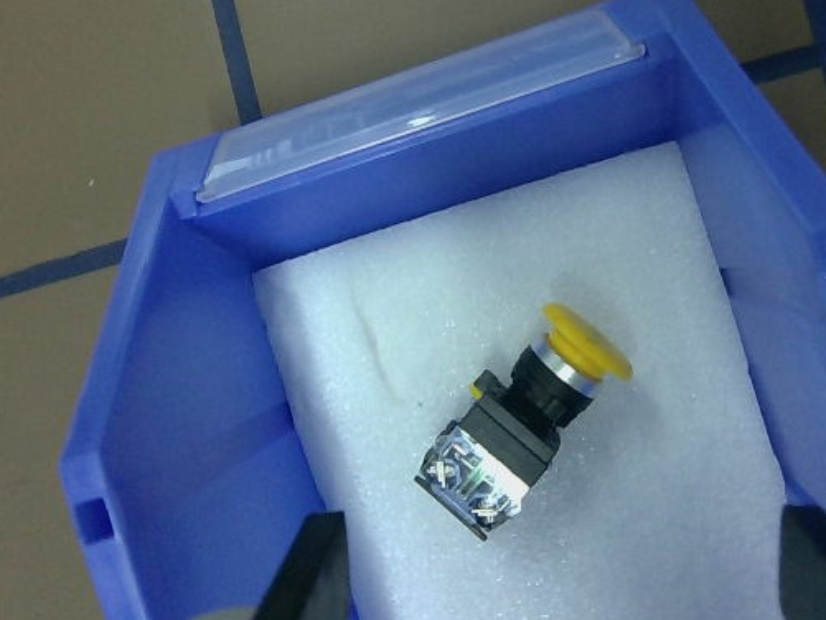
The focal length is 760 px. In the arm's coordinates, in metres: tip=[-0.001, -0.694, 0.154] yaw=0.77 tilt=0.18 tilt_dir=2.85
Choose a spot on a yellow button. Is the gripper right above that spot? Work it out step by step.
Yellow button: pixel (528, 413)
Spot straight below the gripper: (565, 438)
Offset right in the picture ~ -0.012 m
Offset up in the picture ~ 0.009 m
Picture right, in the arm's axes = (cos(yaw), sin(yaw)) = (cos(0.77), sin(0.77)) = (0.718, 0.696)
Picture up, in the arm's axes = (-sin(yaw), cos(yaw)) = (-0.696, 0.718)
Move = offset right * picture right + offset up * picture up = -0.012 * (0.718, 0.696) + 0.009 * (-0.696, 0.718) = (-0.015, -0.002) m
Target = tip + move = (-0.001, -0.694) + (-0.015, -0.002) = (-0.016, -0.696) m
Length of the move = sqrt((-0.015)**2 + (-0.002)**2) = 0.015 m
Lined up (within 0.02 m)? 0.015 < 0.02, so yes
